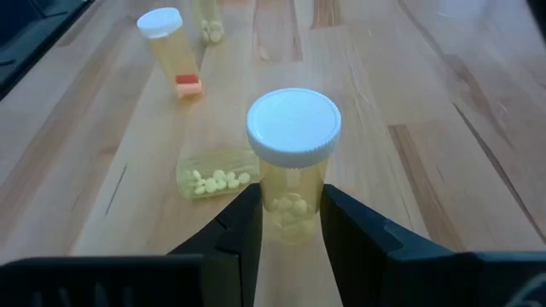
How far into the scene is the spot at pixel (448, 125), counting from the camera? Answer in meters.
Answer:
approximately 0.163 meters
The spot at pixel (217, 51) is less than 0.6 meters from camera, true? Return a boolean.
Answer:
true
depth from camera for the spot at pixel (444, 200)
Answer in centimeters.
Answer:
approximately 13.4 centimeters
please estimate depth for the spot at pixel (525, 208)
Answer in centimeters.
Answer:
approximately 12.6 centimeters
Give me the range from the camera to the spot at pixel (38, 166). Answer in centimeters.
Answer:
approximately 19.0 centimeters
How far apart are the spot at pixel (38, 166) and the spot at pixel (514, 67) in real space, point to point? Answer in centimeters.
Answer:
approximately 33.2 centimeters
